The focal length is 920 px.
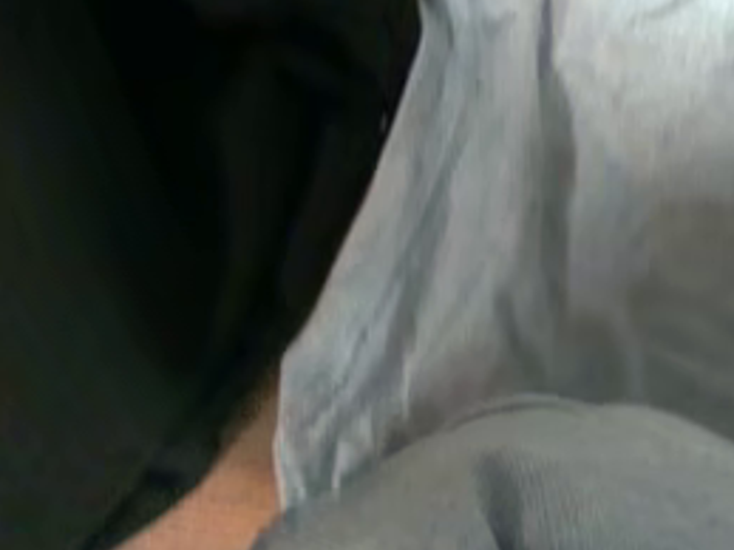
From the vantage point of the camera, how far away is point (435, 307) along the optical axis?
26.2 centimetres

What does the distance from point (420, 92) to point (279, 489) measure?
0.116 metres

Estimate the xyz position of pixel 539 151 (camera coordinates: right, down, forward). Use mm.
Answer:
(50, -36, 264)

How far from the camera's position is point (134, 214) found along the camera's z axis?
0.244 metres

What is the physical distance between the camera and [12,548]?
10.06 inches

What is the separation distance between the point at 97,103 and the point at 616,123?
138 mm

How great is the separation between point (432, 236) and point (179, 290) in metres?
0.068

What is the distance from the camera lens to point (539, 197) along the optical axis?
10.34 inches

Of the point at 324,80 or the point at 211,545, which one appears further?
the point at 211,545

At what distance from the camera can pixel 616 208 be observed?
0.849 feet

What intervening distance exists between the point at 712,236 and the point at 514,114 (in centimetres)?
6.8

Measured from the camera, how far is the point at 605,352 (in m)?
0.256

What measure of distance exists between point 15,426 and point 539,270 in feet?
0.457

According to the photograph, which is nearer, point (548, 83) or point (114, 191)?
point (114, 191)

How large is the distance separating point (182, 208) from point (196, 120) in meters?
0.024

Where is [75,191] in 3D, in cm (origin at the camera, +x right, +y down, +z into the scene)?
(-6.8, -2.0, 23.8)

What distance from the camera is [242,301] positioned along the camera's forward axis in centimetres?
25.7

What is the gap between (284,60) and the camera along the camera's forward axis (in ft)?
0.832

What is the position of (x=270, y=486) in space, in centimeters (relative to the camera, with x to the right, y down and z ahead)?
(-2.5, 5.9, 27.4)

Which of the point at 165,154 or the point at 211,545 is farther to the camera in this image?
the point at 211,545

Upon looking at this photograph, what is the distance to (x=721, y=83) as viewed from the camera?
0.254 m
